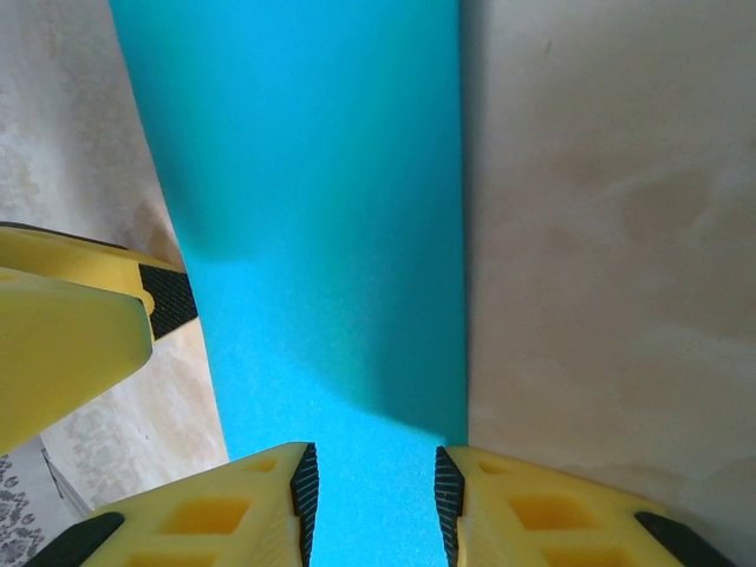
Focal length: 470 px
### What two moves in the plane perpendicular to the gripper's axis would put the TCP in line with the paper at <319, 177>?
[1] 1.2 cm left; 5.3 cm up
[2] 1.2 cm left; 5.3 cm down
[1]

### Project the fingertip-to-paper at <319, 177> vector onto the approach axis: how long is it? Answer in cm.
2.2 cm

